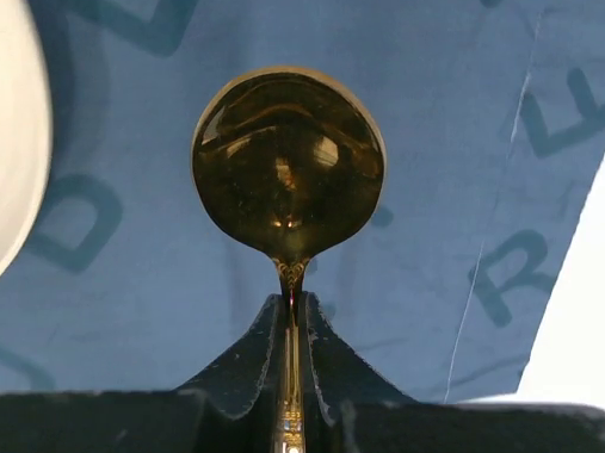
> distance from camera to the spot at 312,18?
17.0cm
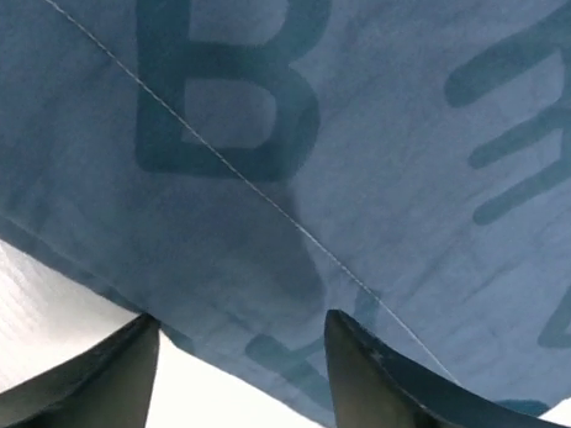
> distance from camera to the spot at 453,85?
13.1cm
